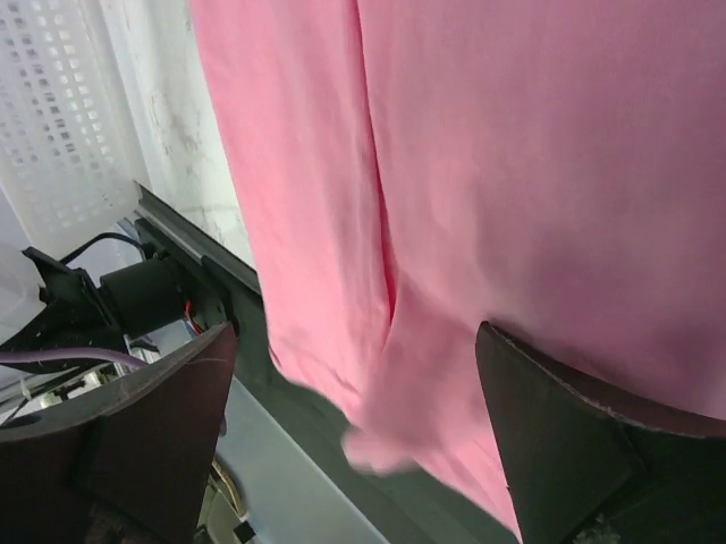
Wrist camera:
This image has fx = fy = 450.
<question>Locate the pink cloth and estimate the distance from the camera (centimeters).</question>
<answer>509,170, 12 cm</answer>
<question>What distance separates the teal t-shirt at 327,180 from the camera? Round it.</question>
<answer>I'd need a view that shows the teal t-shirt, and this one doesn't.</answer>
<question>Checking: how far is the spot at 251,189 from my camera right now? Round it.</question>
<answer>The distance from the camera to the spot at 251,189 comes out to 22 cm.</answer>
